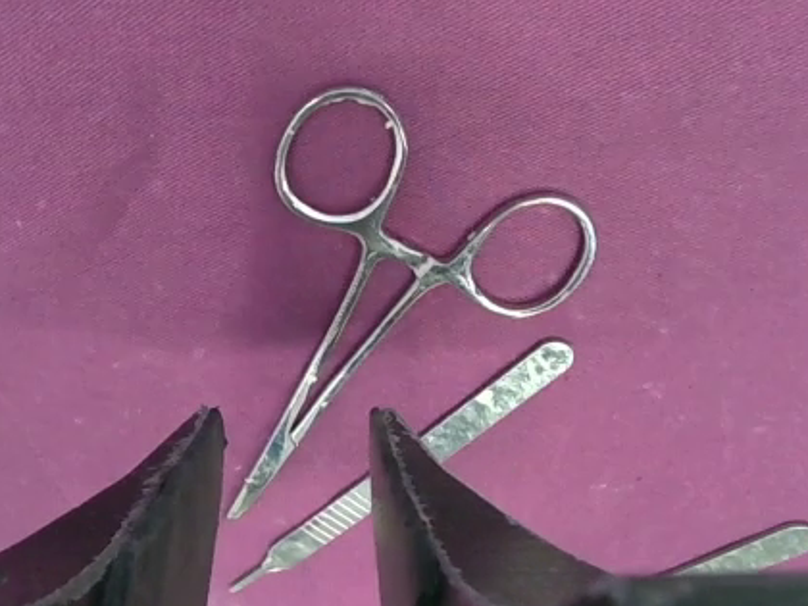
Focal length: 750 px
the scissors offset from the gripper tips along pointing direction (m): 0.027
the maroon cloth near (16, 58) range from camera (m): 0.134
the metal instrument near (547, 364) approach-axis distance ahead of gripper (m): 0.015
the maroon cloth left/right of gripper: left
